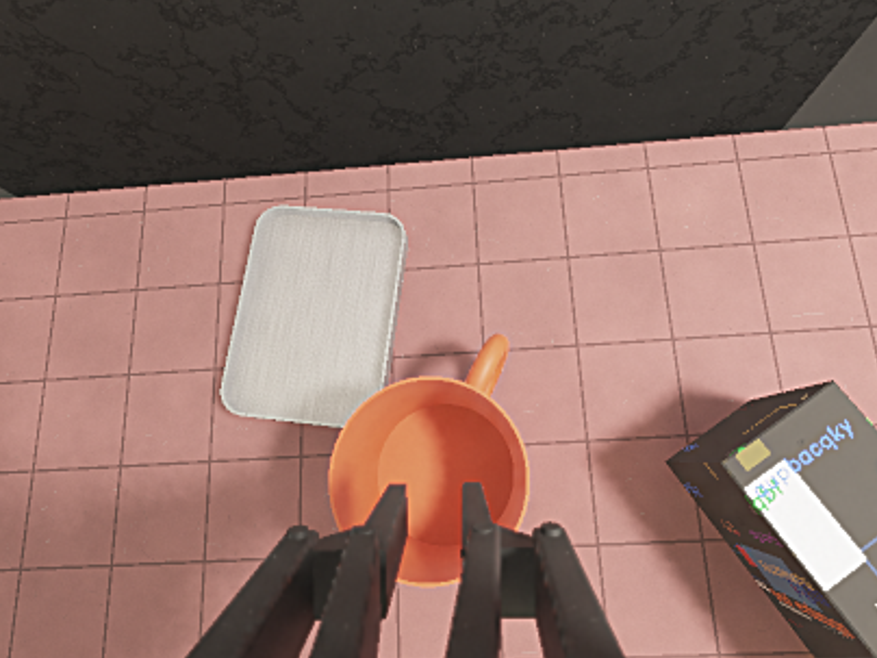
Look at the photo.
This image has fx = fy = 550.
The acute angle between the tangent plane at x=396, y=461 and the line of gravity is 90°.
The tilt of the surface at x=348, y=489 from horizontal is 87°.
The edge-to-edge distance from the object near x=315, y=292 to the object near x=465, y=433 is 0.9 cm.
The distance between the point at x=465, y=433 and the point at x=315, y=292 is 11.7 cm.
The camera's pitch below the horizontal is 75°.
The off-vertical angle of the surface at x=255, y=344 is 89°.
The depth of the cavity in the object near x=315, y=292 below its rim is 0.9 cm.
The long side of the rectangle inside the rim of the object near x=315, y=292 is 11.7 cm.
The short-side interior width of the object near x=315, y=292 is 8.4 cm.
